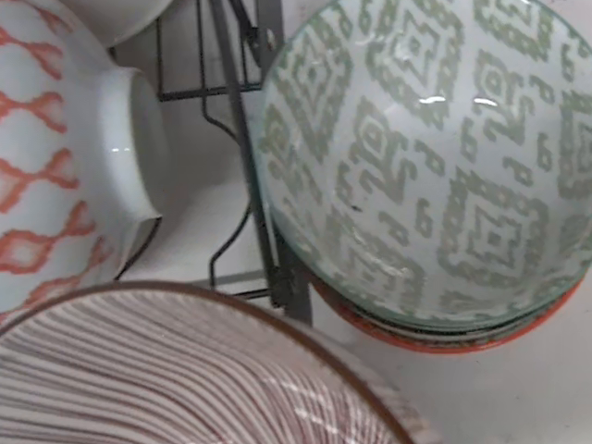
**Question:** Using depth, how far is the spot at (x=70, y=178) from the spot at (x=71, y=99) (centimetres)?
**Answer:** about 2.1 centimetres

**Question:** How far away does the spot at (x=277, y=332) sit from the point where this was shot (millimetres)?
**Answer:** about 109 millimetres

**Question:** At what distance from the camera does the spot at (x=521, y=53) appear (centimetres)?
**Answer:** about 22.1 centimetres

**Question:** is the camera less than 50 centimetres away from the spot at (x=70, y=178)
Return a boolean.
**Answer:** true

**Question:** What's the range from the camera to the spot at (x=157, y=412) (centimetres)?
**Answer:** about 13.2 centimetres

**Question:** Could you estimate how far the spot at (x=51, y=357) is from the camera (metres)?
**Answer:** about 0.128 metres

